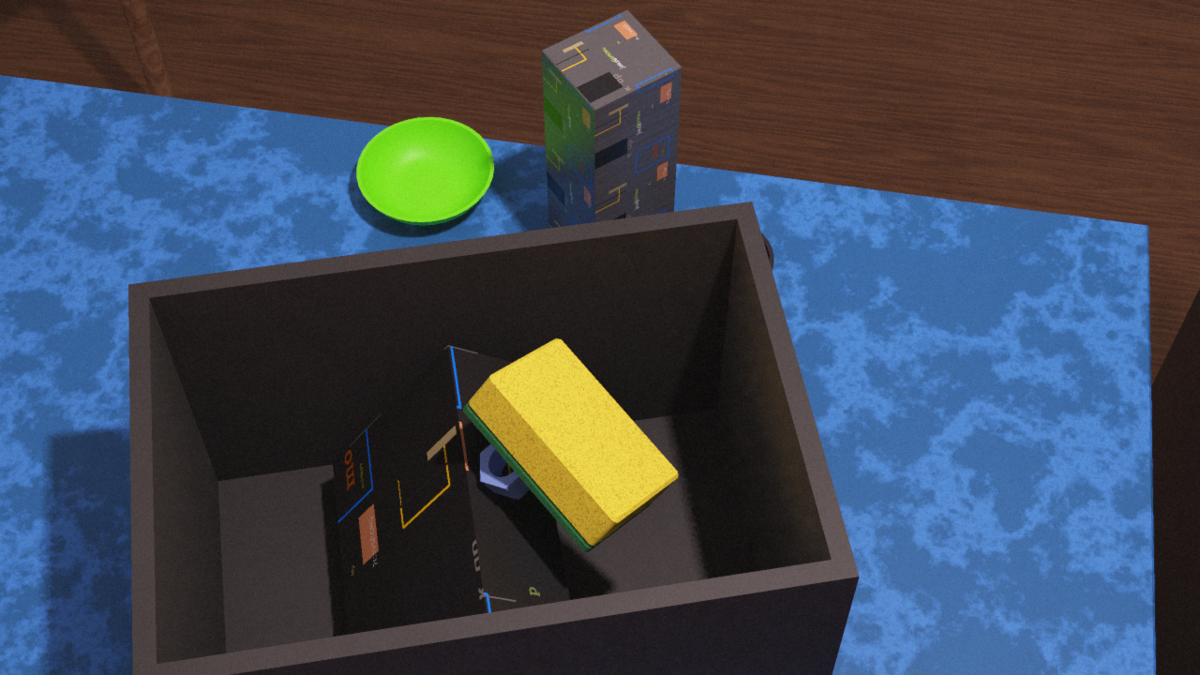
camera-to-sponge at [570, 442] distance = 95.2cm
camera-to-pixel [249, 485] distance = 117.0cm
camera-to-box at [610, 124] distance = 113.0cm
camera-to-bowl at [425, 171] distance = 133.1cm
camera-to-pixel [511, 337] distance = 108.9cm
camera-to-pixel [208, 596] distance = 105.9cm
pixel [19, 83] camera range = 139.1cm
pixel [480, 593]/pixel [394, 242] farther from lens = pixel [394, 242]
